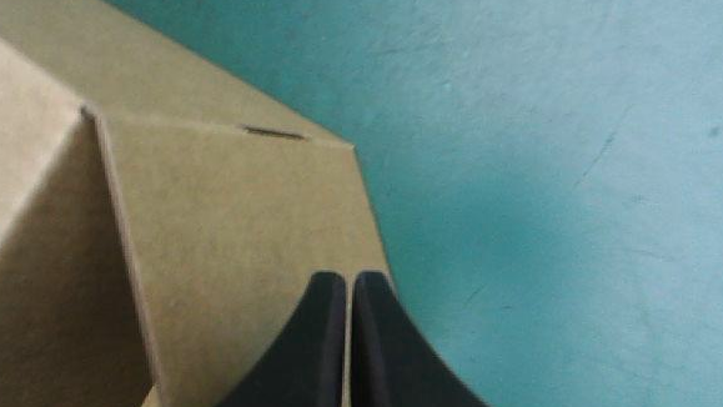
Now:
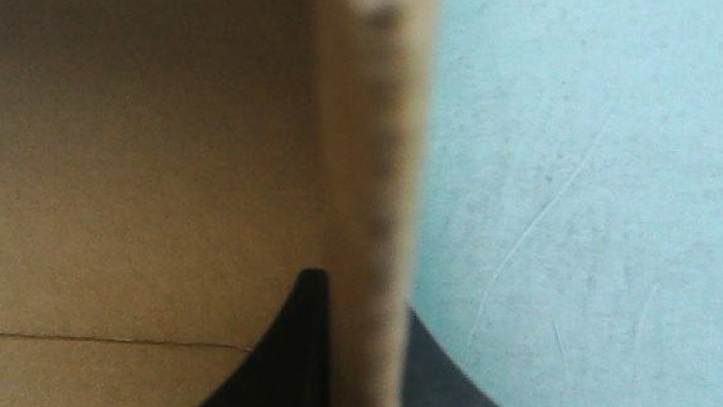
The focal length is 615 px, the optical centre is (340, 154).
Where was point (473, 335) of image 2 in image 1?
[494, 33]
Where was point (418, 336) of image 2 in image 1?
on the gripper
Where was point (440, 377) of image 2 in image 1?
on the gripper
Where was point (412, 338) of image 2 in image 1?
on the gripper
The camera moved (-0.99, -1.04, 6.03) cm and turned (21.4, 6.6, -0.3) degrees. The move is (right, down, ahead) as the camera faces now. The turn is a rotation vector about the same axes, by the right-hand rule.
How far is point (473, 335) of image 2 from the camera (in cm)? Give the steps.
In image 1: (494, 33)
Lens distortion: small
Without the rotation = (494, 33) rotated by (-21.4, -6.6, 0.3) degrees = (419, 266)
Parallax in y = 266 - 335 = -69 px
Pixels from centre = 266 - 154 = 112 px
Depth = (focal length * move down - pixels from centre * move ahead) / parallax = (615 * (-1.04) - 112 * 6.03) / (-69) = (-639.6 - 675.36) / (-69) = -1314.96 / (-69) = 19.1 cm
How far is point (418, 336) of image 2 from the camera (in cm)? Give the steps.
In image 1: it moves with the camera, so can't triangulate
Depth ~ 9.2 cm
